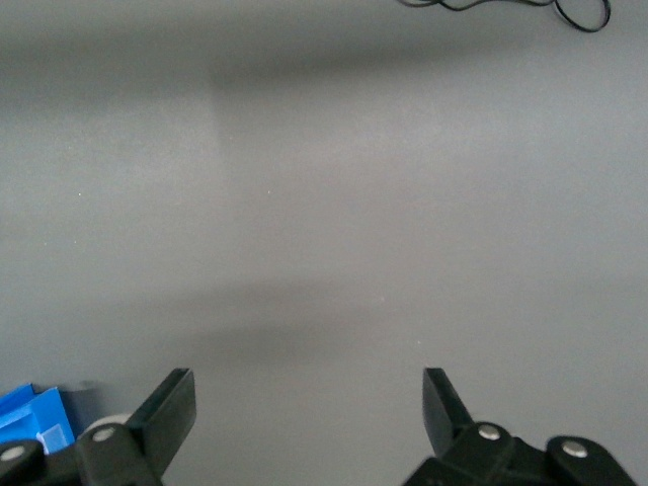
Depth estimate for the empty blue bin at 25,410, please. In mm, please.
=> 524 millimeters
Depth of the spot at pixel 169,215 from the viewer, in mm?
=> 553 millimeters
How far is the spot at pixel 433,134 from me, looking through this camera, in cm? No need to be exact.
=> 53 centimeters
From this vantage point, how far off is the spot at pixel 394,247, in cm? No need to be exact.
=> 56 centimeters
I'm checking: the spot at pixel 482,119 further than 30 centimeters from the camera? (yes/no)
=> yes
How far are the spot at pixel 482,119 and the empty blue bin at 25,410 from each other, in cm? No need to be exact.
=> 73 centimeters
